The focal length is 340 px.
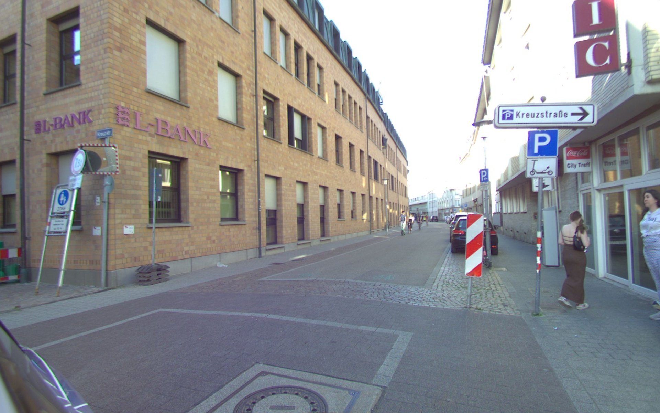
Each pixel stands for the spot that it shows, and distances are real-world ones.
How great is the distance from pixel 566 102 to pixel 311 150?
1564 cm

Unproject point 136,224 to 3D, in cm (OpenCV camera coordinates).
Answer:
(-506, 50, 922)

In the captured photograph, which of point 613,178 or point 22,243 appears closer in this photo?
point 613,178

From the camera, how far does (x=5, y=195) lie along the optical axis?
1092 centimetres

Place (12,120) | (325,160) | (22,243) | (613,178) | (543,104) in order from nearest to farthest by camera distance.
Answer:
(543,104)
(613,178)
(22,243)
(12,120)
(325,160)

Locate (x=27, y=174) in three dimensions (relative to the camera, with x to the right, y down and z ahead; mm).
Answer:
(-8575, -869, 9893)

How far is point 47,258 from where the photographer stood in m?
9.46

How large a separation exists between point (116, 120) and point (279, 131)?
28.4 ft

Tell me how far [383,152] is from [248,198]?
29767mm

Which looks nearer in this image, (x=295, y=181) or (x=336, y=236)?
(x=295, y=181)

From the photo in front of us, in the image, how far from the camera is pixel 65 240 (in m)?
7.72

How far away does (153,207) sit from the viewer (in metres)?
9.17

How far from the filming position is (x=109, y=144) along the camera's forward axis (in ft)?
26.9

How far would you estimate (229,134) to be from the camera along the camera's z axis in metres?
13.0

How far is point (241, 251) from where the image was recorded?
43.9ft

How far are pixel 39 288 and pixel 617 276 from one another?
43.9 ft

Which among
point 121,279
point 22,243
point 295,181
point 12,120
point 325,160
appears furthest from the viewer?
point 325,160

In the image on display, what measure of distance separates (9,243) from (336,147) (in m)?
18.9

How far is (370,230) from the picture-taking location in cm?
3091

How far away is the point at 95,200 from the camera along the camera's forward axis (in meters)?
7.98

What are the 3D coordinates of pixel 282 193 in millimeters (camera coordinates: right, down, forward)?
(-2057, -569, 16567)

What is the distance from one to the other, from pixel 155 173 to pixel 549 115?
8.90 metres
